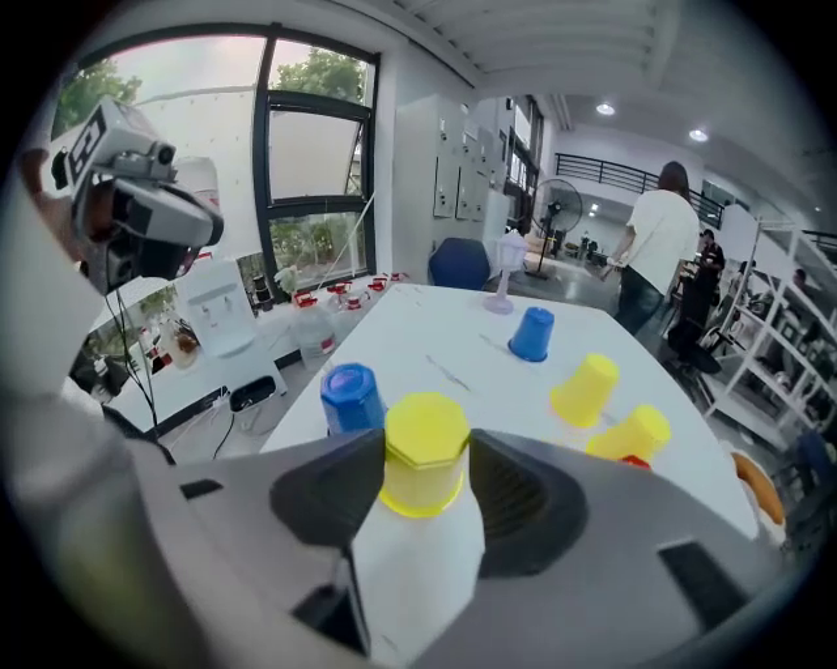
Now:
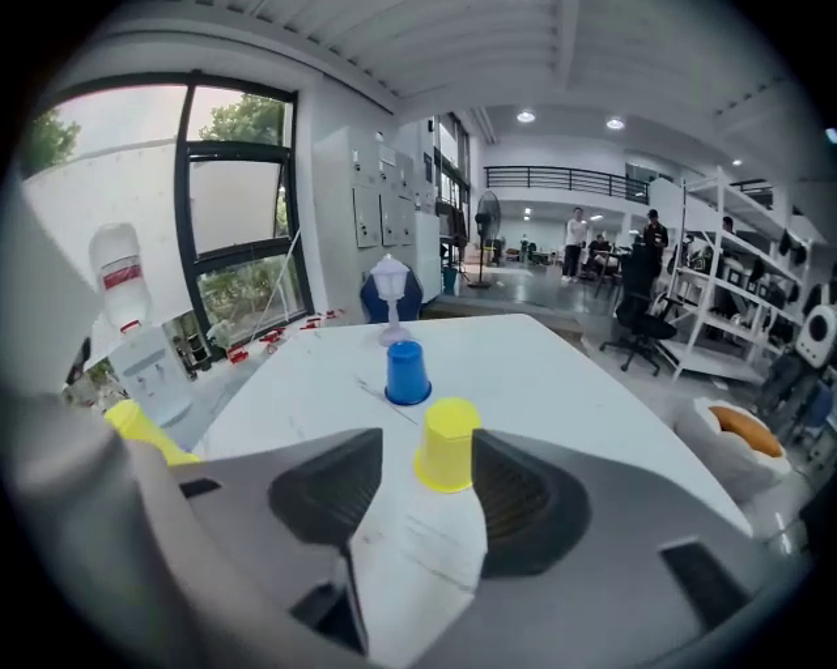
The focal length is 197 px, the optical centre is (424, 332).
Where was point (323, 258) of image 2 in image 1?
[395, 221]
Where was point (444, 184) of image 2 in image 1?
[513, 165]
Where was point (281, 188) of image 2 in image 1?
[358, 147]
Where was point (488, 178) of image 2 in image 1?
[558, 165]
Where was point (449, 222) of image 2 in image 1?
[515, 205]
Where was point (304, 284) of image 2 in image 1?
[370, 244]
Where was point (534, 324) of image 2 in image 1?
[613, 322]
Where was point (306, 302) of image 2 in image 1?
[369, 261]
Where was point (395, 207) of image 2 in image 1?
[472, 181]
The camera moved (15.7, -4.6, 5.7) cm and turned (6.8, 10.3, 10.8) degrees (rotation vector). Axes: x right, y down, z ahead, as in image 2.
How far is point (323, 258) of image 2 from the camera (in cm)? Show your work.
In image 1: (395, 221)
Lens distortion: too large to triangulate
Depth by eye ≈ 145.9 cm
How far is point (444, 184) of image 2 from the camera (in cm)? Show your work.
In image 1: (513, 165)
Lens distortion: too large to triangulate
Depth by eye ≈ 388.3 cm
